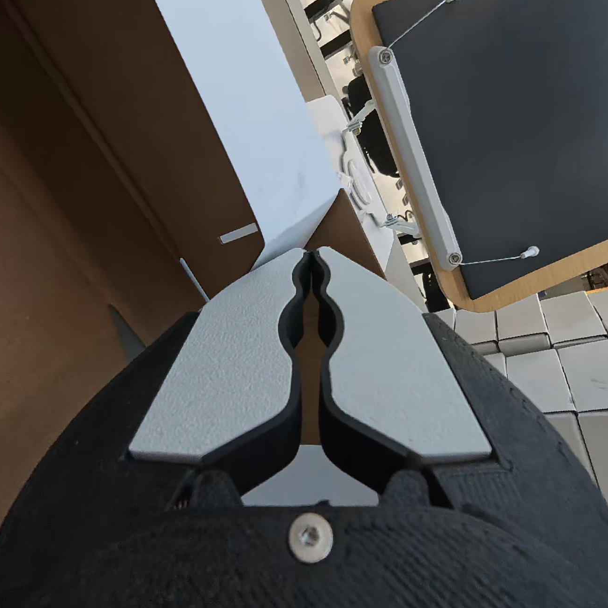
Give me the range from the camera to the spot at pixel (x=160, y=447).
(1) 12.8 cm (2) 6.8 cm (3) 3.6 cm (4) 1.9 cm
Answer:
(2)
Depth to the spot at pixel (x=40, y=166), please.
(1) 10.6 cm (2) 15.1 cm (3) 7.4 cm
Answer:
(2)
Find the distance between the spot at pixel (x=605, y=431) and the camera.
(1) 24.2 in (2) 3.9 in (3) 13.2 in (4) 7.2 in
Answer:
(3)
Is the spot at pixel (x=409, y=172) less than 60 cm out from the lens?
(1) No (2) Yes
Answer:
(2)
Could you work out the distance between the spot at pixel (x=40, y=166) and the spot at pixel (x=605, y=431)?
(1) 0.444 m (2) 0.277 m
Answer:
(1)
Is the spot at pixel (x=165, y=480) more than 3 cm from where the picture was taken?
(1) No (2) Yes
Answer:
(2)
